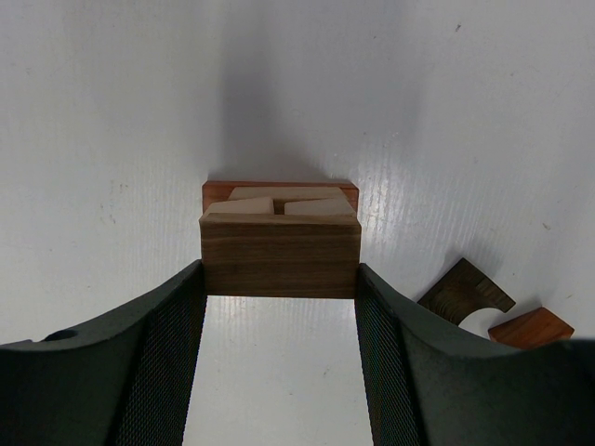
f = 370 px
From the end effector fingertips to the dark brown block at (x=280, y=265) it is 1 cm.
